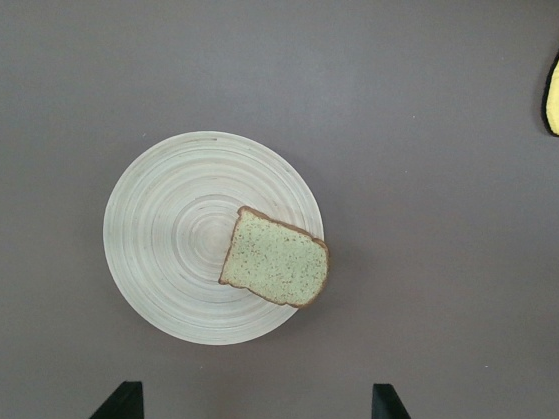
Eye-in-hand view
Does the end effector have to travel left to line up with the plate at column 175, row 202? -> yes
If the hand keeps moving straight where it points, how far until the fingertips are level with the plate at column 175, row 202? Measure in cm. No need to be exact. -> 38 centimeters
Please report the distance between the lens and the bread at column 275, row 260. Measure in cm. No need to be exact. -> 53 centimeters
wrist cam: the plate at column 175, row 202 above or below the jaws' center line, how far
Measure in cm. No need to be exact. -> 9 centimeters up
